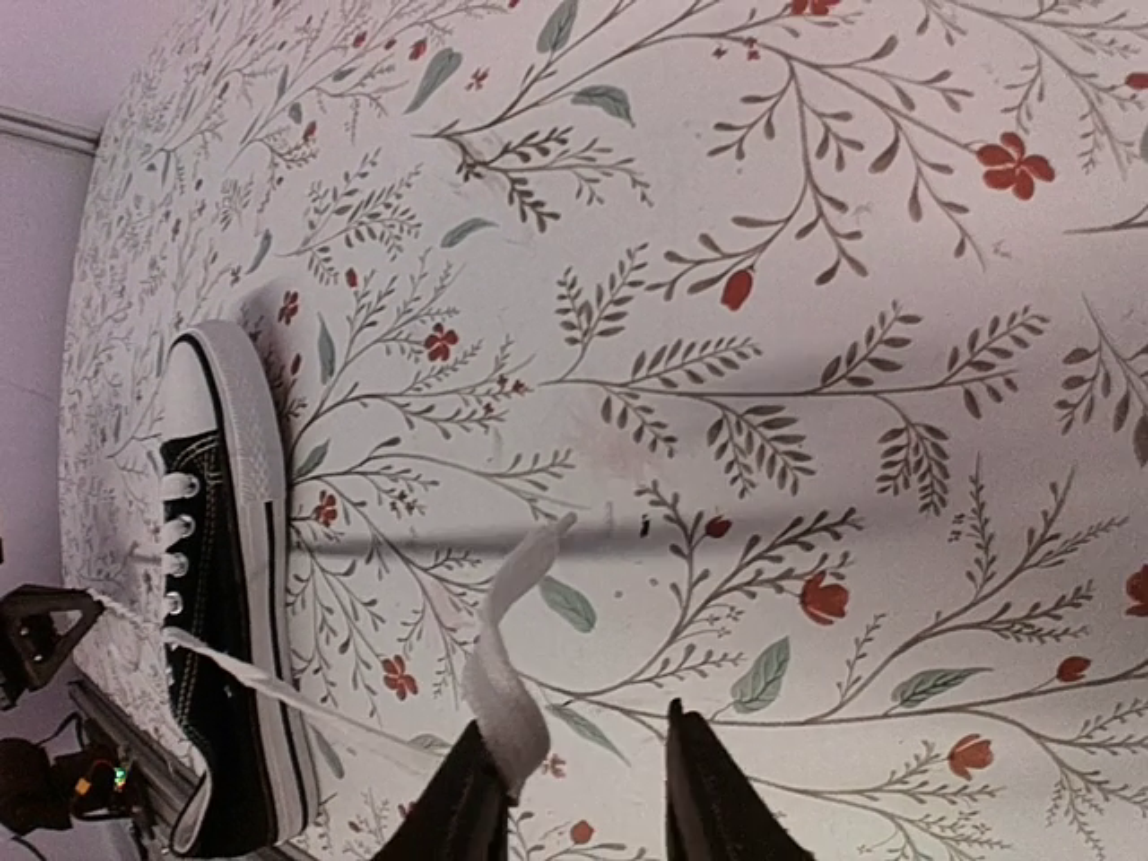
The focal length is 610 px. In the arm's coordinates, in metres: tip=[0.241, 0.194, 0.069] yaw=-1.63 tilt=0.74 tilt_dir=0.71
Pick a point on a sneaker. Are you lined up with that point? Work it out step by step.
Sneaker: at (225, 483)
Where the gripper would land if lowered straight down: (717, 642)
Offset right in the picture: about -0.189 m
Offset up in the picture: about 0.041 m
Picture right, in the arm's axes = (cos(yaw), sin(yaw)) = (cos(-1.63), sin(-1.63)) = (-0.059, -0.998)
Picture up, in the arm's axes = (-sin(yaw), cos(yaw)) = (0.998, -0.059)
Move = offset right * picture right + offset up * picture up = -0.189 * (-0.059, -0.998) + 0.041 * (0.998, -0.059) = (0.052, 0.186) m
New position = tip + move = (0.241, 0.194) + (0.052, 0.186) = (0.293, 0.380) m
Distance to move = sqrt(0.052^2 + 0.186^2) = 0.193 m
Lined up (within 0.02 m)? 0.193 >= 0.02, so no
